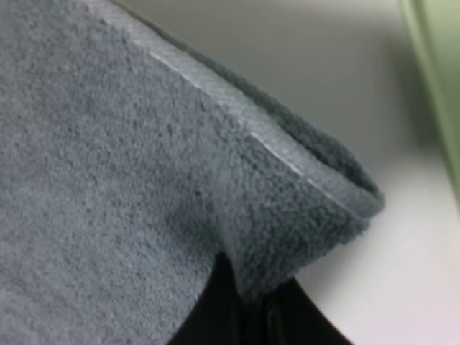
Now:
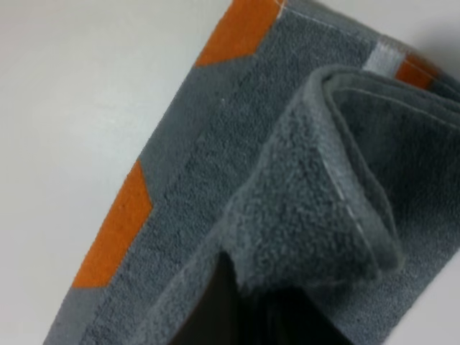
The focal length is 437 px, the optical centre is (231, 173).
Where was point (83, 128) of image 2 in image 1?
out of view
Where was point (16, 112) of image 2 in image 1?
out of view
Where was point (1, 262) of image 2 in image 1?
out of view
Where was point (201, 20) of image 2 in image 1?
out of view
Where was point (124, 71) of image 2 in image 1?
out of view
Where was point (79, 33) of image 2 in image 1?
out of view
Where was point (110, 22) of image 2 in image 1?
out of view
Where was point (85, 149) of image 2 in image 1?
out of view
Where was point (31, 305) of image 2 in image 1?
out of view
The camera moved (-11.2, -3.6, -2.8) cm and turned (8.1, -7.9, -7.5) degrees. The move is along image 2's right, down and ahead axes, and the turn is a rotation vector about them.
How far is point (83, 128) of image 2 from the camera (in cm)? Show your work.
Match in image 1: out of view, so can't triangulate
Depth ≈ 23.7 cm
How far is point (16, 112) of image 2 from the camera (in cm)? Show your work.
Match in image 1: out of view, so can't triangulate
Depth ≈ 24.2 cm
